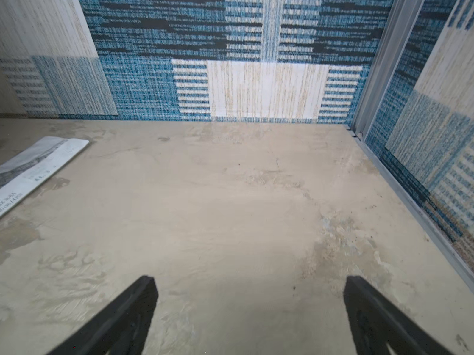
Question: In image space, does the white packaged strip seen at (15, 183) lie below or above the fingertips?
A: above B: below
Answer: A

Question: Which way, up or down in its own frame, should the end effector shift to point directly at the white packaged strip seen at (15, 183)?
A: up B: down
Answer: B

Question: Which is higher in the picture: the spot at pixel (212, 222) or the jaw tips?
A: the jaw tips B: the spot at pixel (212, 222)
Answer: B

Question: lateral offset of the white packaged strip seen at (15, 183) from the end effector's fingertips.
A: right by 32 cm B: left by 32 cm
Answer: B

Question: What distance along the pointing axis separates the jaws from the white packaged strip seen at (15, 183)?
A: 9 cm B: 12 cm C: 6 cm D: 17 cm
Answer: D

